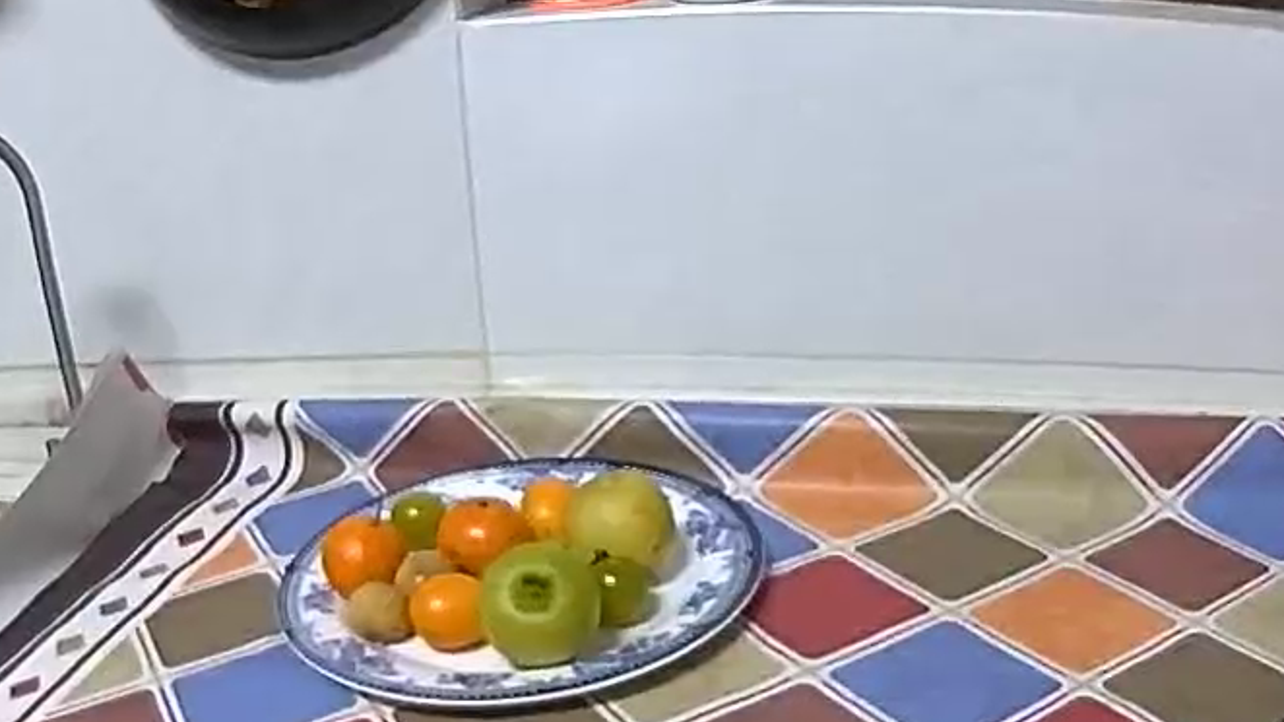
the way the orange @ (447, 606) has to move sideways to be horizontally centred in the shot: right.
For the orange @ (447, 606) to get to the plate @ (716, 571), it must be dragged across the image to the right.
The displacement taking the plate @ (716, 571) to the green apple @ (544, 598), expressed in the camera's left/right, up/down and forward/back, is 6.7 cm left, 0.7 cm down and 7.0 cm back.
